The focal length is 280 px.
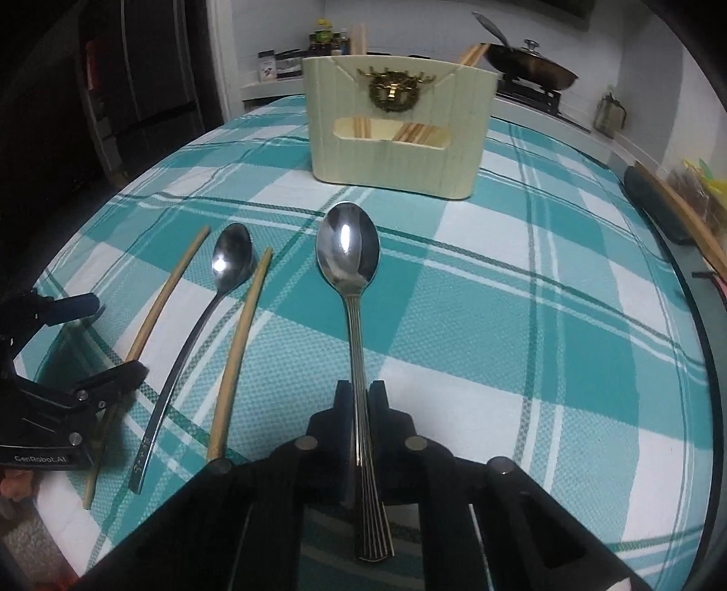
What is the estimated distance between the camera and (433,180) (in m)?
0.22

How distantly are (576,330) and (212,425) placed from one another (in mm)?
222

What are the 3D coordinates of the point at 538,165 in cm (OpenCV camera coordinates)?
(27.3, -22.7, 31.5)

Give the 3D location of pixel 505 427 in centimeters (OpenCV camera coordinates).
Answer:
(7.2, 5.5, 11.5)

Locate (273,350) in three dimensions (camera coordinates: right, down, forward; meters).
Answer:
(-0.045, 0.019, 0.142)

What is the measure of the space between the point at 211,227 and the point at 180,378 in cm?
14.3

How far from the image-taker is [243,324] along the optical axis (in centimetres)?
14.7

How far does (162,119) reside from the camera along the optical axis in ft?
2.22

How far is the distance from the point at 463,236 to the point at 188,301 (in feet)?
0.67

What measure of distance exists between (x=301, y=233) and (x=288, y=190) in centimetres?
7.5

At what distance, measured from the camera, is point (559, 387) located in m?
0.12

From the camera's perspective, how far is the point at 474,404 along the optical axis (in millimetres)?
123

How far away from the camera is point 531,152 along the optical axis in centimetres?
35.0

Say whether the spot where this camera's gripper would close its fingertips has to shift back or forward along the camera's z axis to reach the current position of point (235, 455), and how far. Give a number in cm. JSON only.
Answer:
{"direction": "back", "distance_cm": 2.1}

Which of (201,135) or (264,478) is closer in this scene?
(264,478)

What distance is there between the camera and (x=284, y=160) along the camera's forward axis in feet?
0.96

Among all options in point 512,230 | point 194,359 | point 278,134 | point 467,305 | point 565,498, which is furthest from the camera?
point 278,134

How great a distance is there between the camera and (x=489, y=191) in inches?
9.68

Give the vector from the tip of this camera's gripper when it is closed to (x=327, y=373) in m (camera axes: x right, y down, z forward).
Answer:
(-0.016, -0.008, 0.005)

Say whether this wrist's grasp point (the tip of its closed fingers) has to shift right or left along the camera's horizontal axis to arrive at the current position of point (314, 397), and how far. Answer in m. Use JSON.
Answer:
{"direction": "left", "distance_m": 0.022}

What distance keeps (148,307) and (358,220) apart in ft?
0.53

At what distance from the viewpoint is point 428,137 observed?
0.19 meters

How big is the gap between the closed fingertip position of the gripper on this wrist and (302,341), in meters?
0.04

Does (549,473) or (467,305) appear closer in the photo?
(549,473)

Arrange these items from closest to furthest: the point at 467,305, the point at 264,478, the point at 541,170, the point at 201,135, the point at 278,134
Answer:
the point at 264,478, the point at 467,305, the point at 541,170, the point at 278,134, the point at 201,135

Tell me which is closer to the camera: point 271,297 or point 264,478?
point 264,478

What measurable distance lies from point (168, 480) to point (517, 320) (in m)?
0.21
